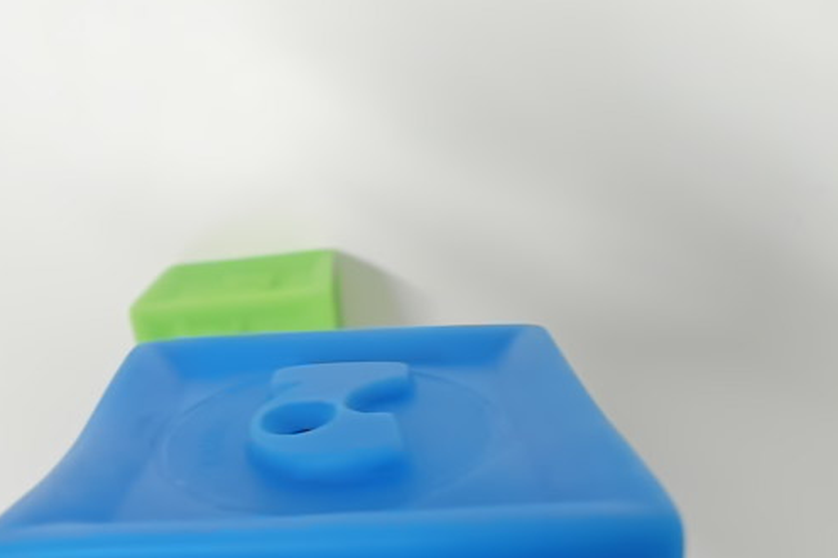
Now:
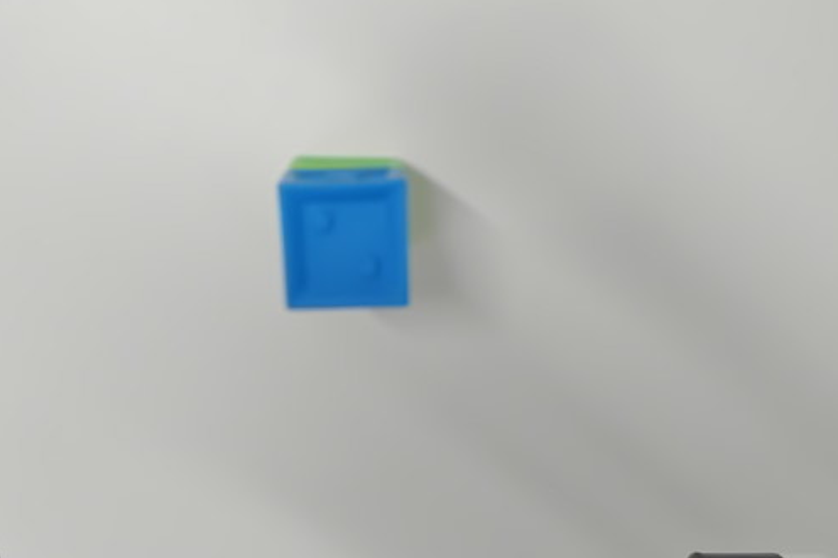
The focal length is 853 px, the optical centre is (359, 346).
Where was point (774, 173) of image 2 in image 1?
out of view
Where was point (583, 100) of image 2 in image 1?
[632, 116]
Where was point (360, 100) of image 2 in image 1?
[259, 163]
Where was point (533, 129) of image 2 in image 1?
[552, 174]
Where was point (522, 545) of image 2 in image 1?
out of view
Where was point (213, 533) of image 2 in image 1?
out of view
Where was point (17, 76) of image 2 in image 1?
out of view
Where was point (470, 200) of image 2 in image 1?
[462, 299]
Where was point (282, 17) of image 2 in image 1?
[108, 43]
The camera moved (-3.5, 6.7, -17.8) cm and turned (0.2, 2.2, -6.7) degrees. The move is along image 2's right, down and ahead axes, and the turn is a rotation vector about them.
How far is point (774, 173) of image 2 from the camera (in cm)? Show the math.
In image 1: out of view, so can't triangulate
Depth ~ 45.3 cm
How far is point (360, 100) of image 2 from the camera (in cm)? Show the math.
In image 1: (259, 163)
Lens distortion: small
Without the rotation = (259, 163) rotated by (-0.2, -2.2, 6.7) degrees = (248, 153)
Disparity in x = 248 - 360 = -112 px
Pixels from centre = 248 - 359 = -111 px
Depth = (focal length * move right - pixels from centre * move ahead) / disparity = (853 * (-3.5) - (-111) * (-17.8)) / (-112) = (-2985.5 - 1975.8) / (-112) = -4961.3 / (-112) = 44.3 cm
